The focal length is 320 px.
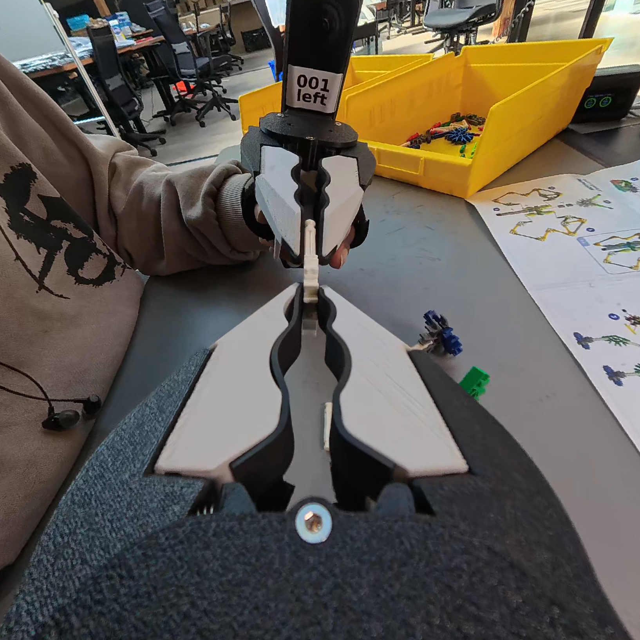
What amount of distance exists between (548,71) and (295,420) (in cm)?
61.7

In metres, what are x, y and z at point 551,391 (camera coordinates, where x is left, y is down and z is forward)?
(-0.154, 0.048, 0.215)

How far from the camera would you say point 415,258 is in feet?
1.101

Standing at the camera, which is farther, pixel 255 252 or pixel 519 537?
pixel 255 252

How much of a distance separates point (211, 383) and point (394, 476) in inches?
1.97

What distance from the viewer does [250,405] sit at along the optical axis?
0.077m

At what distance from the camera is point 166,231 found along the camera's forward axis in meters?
0.356

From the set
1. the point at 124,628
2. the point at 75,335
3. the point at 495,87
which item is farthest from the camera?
the point at 495,87

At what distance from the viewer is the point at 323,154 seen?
0.226 meters

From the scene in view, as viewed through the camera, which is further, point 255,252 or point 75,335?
point 255,252

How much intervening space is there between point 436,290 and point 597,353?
0.124 meters

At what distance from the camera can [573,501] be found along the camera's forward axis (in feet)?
0.564

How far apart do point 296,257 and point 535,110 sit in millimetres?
414

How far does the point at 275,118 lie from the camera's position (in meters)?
0.232

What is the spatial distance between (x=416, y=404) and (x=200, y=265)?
0.370 meters

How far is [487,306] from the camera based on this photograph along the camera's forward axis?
275mm

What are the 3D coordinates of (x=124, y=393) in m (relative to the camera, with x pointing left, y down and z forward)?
(0.172, 0.064, 0.270)

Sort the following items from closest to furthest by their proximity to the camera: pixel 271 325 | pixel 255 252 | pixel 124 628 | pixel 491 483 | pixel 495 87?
1. pixel 124 628
2. pixel 491 483
3. pixel 271 325
4. pixel 255 252
5. pixel 495 87

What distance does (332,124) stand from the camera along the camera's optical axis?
243mm

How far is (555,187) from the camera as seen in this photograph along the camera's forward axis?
1.240 feet

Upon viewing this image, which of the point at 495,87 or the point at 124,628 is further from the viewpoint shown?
the point at 495,87

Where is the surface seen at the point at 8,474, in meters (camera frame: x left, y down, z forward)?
(0.197, 0.097, 0.192)

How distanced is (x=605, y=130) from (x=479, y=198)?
26.5cm
